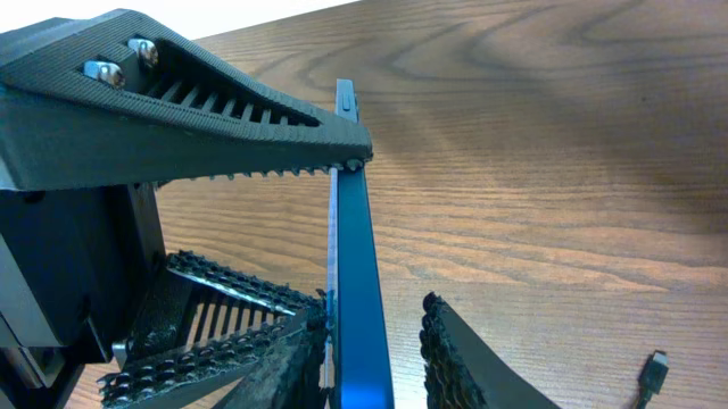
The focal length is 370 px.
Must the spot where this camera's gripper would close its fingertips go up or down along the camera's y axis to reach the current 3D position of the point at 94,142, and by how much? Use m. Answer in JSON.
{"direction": "up", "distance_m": 0.046}

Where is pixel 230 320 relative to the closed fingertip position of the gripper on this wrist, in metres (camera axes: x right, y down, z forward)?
(-0.051, 0.012, 0.051)

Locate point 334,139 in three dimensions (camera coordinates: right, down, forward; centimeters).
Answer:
(-0.7, -1.7, 9.7)

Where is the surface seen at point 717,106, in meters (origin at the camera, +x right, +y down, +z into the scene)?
(0.302, -0.082, 0.310)

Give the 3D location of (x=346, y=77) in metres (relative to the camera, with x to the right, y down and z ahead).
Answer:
(-0.017, -0.153, 0.452)

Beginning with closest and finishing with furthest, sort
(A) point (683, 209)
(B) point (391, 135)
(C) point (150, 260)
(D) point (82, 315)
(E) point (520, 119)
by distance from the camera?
(D) point (82, 315)
(C) point (150, 260)
(A) point (683, 209)
(E) point (520, 119)
(B) point (391, 135)

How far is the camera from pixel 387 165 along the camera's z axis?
0.403 metres

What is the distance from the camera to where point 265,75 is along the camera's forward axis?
50.0cm

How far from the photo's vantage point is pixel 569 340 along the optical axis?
30.3 centimetres

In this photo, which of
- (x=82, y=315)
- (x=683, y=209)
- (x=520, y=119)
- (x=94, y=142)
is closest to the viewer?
(x=94, y=142)

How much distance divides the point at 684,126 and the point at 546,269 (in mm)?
170

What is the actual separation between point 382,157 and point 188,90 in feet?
1.031

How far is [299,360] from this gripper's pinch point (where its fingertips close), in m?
0.023

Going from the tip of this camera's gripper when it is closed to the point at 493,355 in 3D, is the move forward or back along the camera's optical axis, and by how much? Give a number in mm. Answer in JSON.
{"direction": "back", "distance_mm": 26}

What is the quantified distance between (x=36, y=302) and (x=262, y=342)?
6.8 centimetres

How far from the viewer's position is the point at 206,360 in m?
0.123

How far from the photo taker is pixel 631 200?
1.029 feet

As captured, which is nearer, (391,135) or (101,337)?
(101,337)

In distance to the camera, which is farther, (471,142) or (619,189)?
(471,142)

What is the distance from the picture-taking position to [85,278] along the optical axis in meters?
0.104

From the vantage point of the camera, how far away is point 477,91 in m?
0.389

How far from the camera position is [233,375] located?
12.4cm

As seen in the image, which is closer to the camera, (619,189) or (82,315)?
(82,315)

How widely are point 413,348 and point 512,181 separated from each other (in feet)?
0.604

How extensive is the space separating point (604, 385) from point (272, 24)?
1.840 ft

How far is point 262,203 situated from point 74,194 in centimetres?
35.2

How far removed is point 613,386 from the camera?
0.285m
